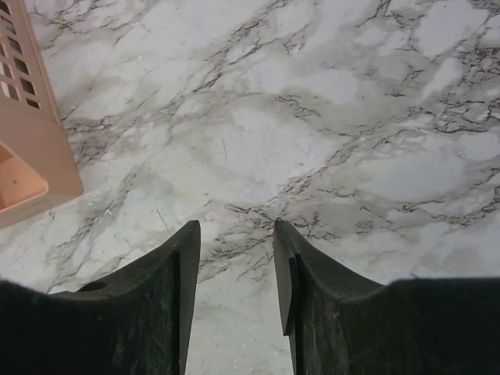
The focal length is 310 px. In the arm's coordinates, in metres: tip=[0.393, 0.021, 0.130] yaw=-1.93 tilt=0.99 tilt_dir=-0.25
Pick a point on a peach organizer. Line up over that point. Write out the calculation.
Peach organizer: pixel (39, 172)
Spot straight below the gripper: (262, 223)
Gap right in the image ~ -0.169 m
Gap up in the image ~ 0.041 m
Image right, in the arm's axes = (cos(yaw), sin(yaw)) = (cos(-1.93), sin(-1.93)) = (-0.352, -0.936)
Image up, in the arm's axes = (-sin(yaw), cos(yaw)) = (0.936, -0.352)
Move = gap right * image right + gap up * image up = -0.169 * (-0.352, -0.936) + 0.041 * (0.936, -0.352) = (0.098, 0.144) m
New position = tip + move = (0.393, 0.021) + (0.098, 0.144) = (0.491, 0.165) m
Distance to move = sqrt(0.098**2 + 0.144**2) = 0.174 m
Already lined up (within 0.02 m)? 0.174 >= 0.02, so no
